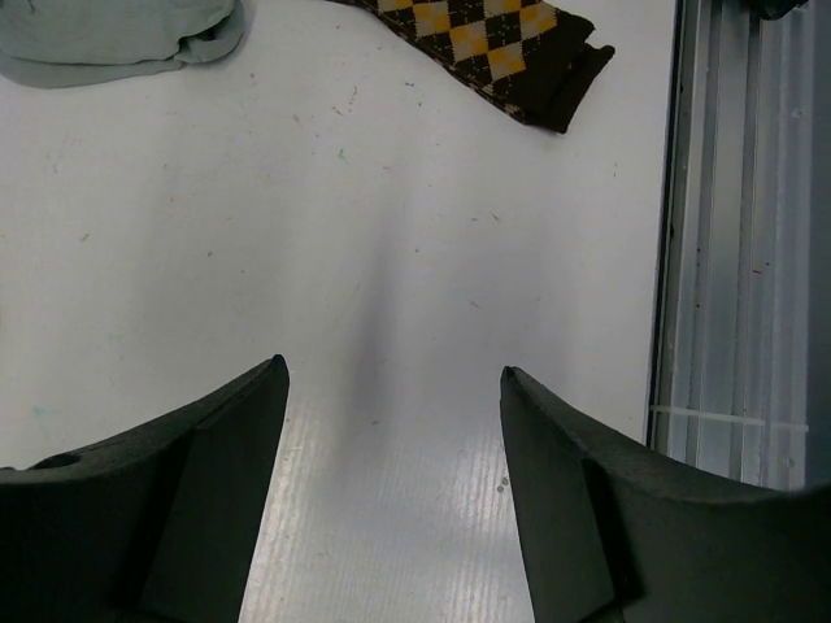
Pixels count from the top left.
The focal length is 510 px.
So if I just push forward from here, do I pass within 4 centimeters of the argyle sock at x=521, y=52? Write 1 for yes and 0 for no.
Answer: 0
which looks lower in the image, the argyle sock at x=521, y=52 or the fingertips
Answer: the fingertips
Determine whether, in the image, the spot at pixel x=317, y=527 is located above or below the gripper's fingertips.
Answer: below
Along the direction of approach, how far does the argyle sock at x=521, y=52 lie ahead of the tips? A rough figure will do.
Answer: 27 centimeters
